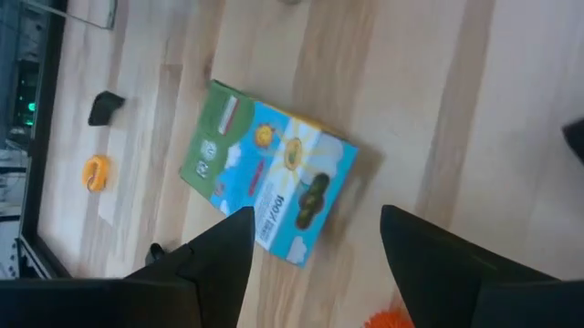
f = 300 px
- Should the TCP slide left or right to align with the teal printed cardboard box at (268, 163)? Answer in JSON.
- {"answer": "left"}
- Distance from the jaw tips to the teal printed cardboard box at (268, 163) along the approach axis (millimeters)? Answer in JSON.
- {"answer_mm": 54}
